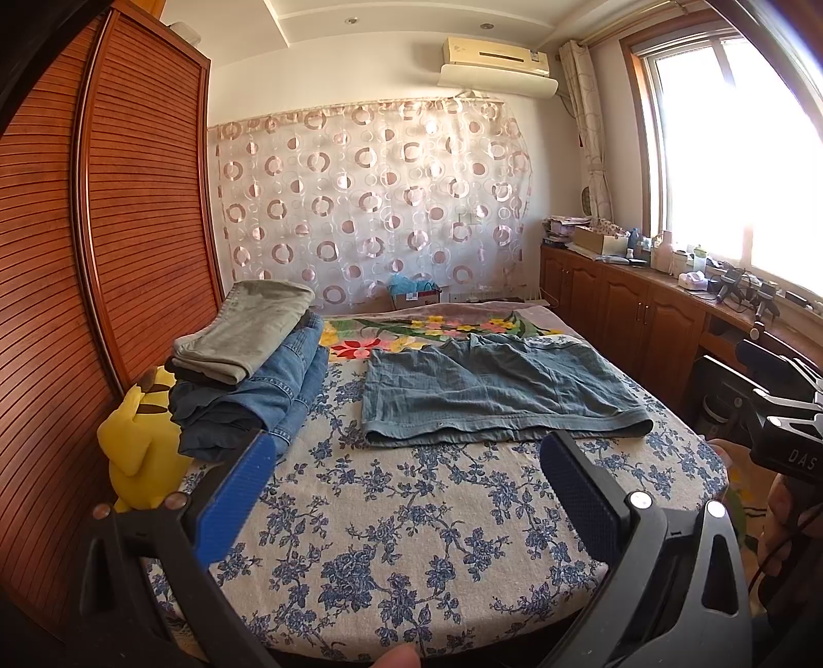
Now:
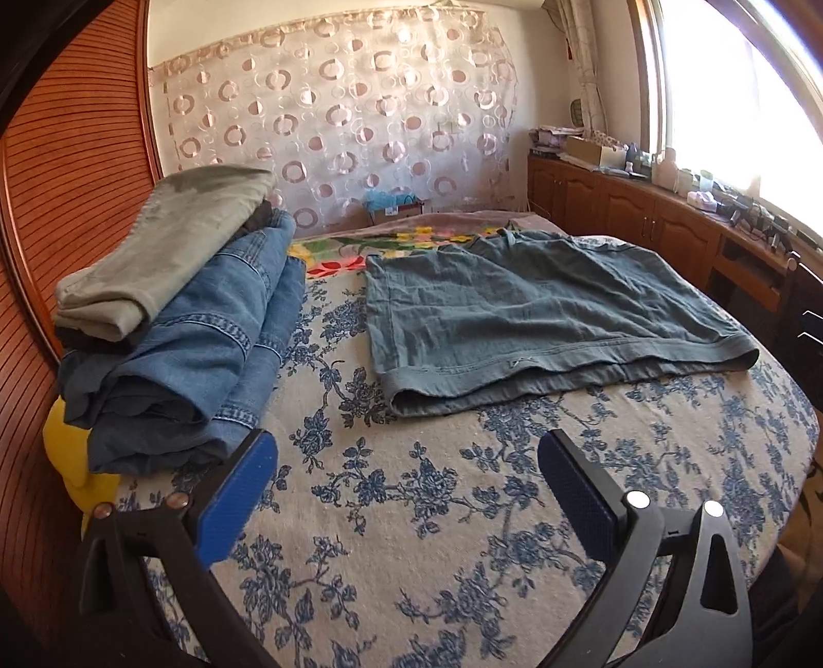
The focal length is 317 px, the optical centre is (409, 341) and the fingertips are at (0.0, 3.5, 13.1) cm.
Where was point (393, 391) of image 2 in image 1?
[366, 431]
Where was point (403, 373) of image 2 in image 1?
[374, 423]
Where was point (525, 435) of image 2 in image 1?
[435, 462]
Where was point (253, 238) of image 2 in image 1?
[298, 335]
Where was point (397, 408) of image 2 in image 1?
[368, 441]
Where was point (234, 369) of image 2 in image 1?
[284, 409]
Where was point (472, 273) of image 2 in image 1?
[437, 367]
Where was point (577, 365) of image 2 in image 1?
[481, 429]
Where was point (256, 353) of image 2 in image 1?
[295, 404]
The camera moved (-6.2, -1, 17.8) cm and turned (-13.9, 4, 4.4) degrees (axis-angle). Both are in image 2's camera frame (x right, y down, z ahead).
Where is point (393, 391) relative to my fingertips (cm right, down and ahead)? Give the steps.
Same point in image 1: (366, 431)
Lens distortion: small
With the camera's turn undone = (366, 431) rotated by (13.9, -4, -4.4) degrees = (349, 356)
Parallax in x = 349 - 393 = -44 px
Pixels from centre = 349 - 409 = -60 px
Depth = (focal length * move right - pixels from centre * move ahead) / parallax = (317 * (-6.2) - (-60) * 17.8) / (-44) = (-1965.4 - (-1068)) / (-44) = -897.4 / (-44) = 20.4 cm
Right of the camera = (x - centre x) * depth / focal length = (393 - 409) * 20.4 / 317 = -1.0 cm
Down from the camera = (y - centre y) * depth / focal length = (391 - 341) * 20.4 / 317 = 3.2 cm
From the fingertips = (right, down, depth) - fingertips = (-1.0, 3.2, 20.4) - (0.0, 3.5, 13.1) = (-1.0, -0.3, 7.3) cm
Would the fingertips close on that exact spot? no
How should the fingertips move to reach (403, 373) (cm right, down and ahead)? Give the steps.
Same point in image 1: (374, 423)
Lens distortion: small
With the camera's turn undone = (374, 423) rotated by (13.9, -4, -4.4) degrees = (356, 348)
Parallax in x = 356 - 403 = -47 px
Pixels from centre = 356 - 409 = -53 px
Depth = (focal length * move right - pixels from centre * move ahead) / parallax = (317 * (-6.2) - (-53) * 17.8) / (-47) = (-1965.4 - (-943.4)) / (-47) = -1022 / (-47) = 21.7 cm
Right of the camera = (x - centre x) * depth / focal length = (403 - 409) * 21.7 / 317 = -0.4 cm
Down from the camera = (y - centre y) * depth / focal length = (373 - 341) * 21.7 / 317 = 2.2 cm
From the fingertips = (right, down, depth) - fingertips = (-0.4, 2.2, 21.7) - (0.0, 3.5, 13.1) = (-0.4, -1.3, 8.6) cm
Would the fingertips close on that exact spot? no
